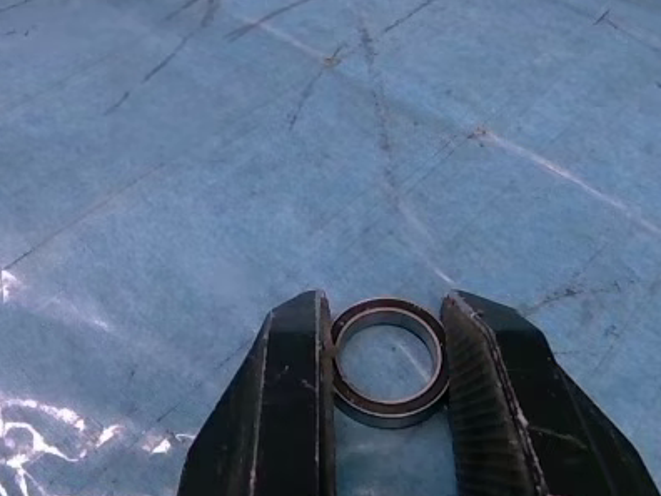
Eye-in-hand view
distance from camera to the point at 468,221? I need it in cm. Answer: Maybe 12.6 centimeters.
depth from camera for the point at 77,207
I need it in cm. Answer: It's 12.3 centimeters away.
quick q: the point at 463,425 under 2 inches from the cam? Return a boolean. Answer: False
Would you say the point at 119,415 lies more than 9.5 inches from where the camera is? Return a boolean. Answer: False
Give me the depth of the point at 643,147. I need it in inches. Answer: Somewhere near 5.6 inches.
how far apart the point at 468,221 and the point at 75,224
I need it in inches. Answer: That's roughly 2.9 inches.
